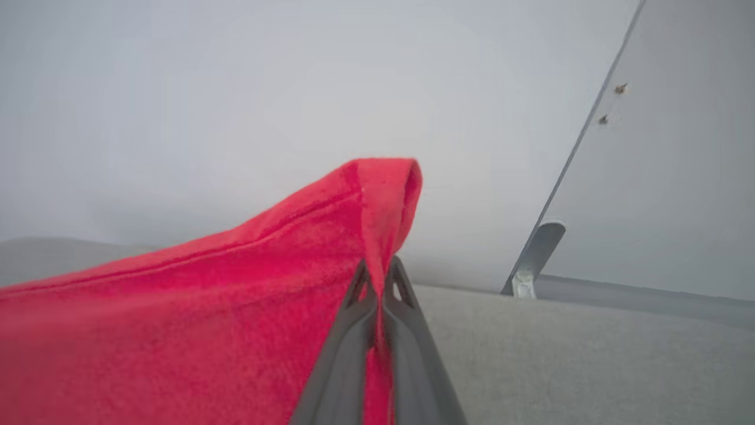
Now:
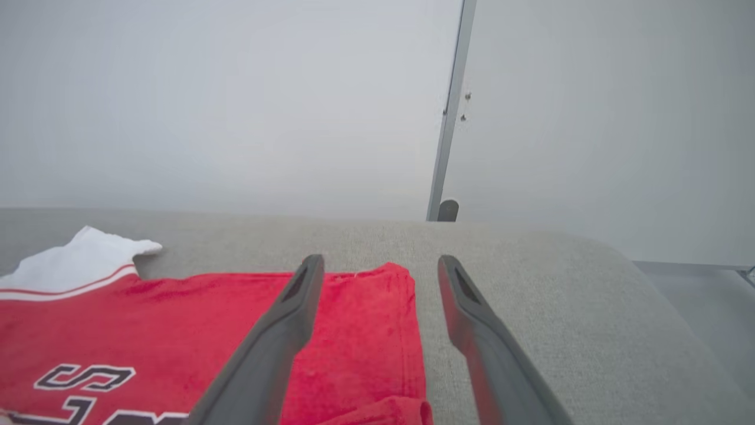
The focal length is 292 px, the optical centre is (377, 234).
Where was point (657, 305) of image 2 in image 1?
out of view
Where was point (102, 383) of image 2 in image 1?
out of view
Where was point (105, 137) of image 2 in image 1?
[145, 138]
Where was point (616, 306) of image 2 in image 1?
out of view
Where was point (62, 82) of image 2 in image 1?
[81, 77]
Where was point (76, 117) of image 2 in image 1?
[109, 117]
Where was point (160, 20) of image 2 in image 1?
out of view
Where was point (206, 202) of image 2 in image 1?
[264, 207]
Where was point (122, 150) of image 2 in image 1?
[165, 151]
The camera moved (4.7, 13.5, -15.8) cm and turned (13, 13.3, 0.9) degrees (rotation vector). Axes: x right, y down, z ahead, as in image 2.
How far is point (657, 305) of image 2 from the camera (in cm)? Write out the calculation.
Same point in image 1: out of view, so can't triangulate
Depth by eye: about 30.4 cm
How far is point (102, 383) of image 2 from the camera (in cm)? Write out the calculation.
Same point in image 1: out of view, so can't triangulate
Depth by eye: about 20.8 cm
